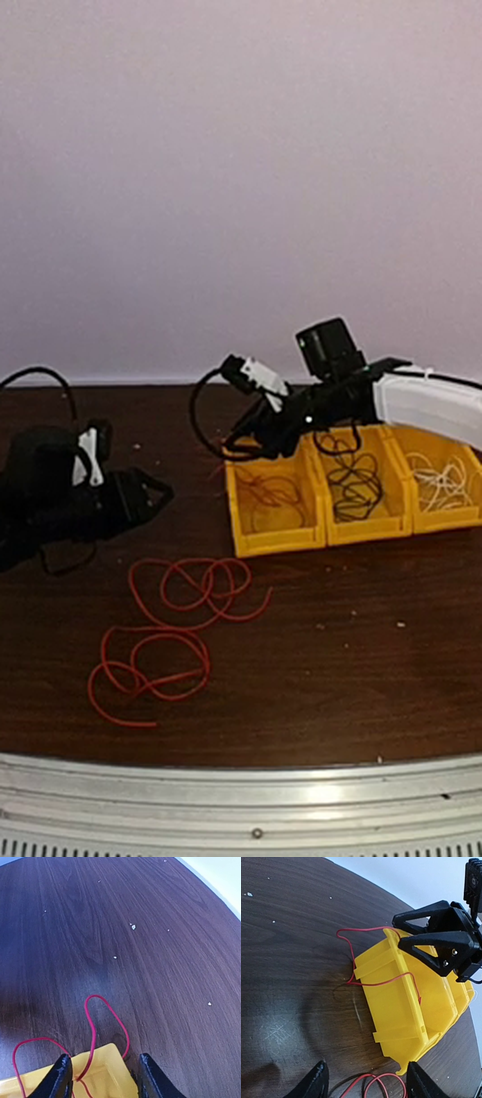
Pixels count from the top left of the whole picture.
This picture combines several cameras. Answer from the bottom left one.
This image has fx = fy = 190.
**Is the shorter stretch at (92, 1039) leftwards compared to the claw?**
yes

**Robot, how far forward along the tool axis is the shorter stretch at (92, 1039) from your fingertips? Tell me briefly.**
Estimated 70 millimetres.

